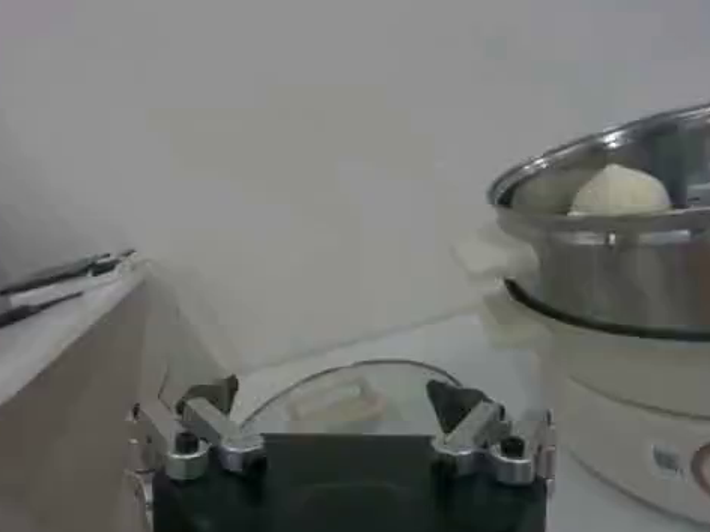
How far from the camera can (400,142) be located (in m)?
0.650

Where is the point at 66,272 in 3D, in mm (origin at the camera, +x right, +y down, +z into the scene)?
(-396, 9, 648)

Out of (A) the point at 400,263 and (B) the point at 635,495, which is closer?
(B) the point at 635,495

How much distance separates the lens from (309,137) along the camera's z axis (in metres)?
0.647

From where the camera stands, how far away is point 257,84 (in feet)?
2.054

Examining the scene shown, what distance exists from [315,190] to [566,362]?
0.406m

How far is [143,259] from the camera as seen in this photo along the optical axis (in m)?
0.689

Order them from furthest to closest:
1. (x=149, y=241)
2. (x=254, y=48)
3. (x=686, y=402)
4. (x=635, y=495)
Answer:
(x=149, y=241) > (x=254, y=48) > (x=635, y=495) > (x=686, y=402)

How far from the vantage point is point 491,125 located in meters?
0.645

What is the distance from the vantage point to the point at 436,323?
71.2 centimetres

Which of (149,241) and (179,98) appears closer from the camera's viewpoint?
(179,98)

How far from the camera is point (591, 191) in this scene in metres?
0.456

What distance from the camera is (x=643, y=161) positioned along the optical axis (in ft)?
1.573

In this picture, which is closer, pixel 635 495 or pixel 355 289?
pixel 635 495

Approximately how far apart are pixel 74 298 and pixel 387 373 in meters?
0.405

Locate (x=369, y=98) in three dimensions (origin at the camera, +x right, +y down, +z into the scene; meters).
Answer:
(0.017, -0.213, 0.633)

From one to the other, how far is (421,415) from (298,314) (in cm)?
26.3

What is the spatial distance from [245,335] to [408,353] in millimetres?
247

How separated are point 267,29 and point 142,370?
53.2 cm

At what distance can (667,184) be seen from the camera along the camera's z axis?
18.87 inches

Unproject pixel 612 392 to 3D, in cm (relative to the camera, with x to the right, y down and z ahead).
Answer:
(16.6, 8.2, 33.5)

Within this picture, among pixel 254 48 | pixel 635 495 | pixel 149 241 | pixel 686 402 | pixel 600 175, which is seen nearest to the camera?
pixel 686 402

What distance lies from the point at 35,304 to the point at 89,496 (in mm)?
428
